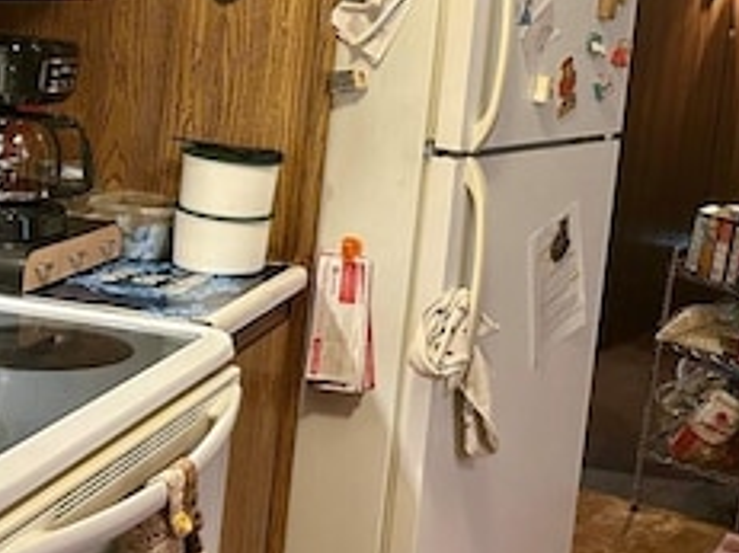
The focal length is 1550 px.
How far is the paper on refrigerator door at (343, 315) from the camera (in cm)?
255.3
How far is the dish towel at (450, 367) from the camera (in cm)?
255.3
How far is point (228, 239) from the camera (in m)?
2.406
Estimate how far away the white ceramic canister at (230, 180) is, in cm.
239.5
